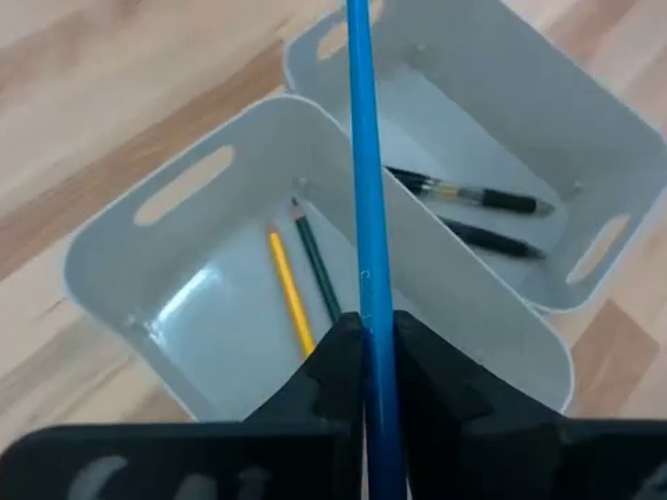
<question>how much deeper in the frame is the spot at pixel [532, 21] than the spot at pixel [199, 235]</question>
<answer>approximately 4.8 in</answer>
<question>how far is the spot at pixel [199, 235] from the blue pencil at pixel [364, 165] in real life</question>
<answer>approximately 6.5 in</answer>
<question>In terms of depth, which comes first from the camera: the spot at pixel [559, 196] or the blue pencil at pixel [364, 165]?</question>
<answer>the blue pencil at pixel [364, 165]</answer>
